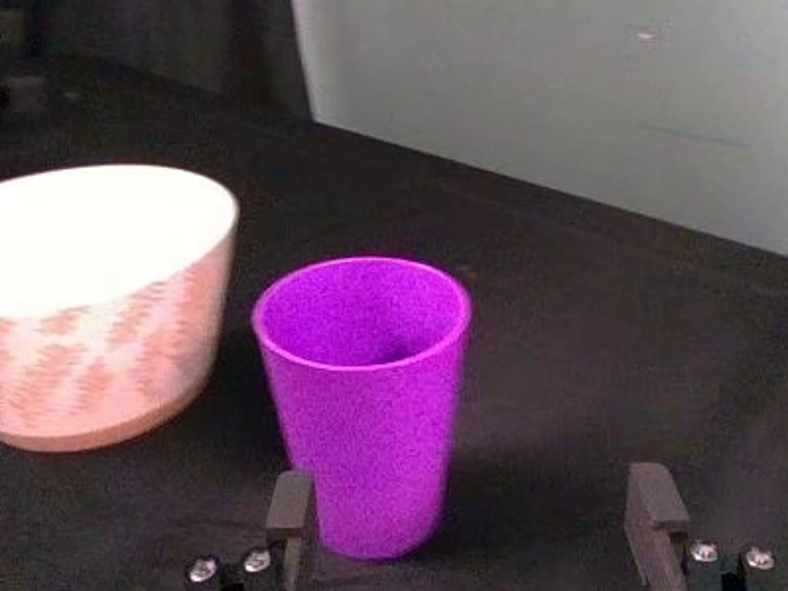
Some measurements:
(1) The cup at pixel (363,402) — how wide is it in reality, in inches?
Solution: 2.3 inches
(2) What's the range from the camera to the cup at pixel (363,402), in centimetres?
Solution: 21.7 centimetres
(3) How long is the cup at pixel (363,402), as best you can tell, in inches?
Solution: 3.7 inches
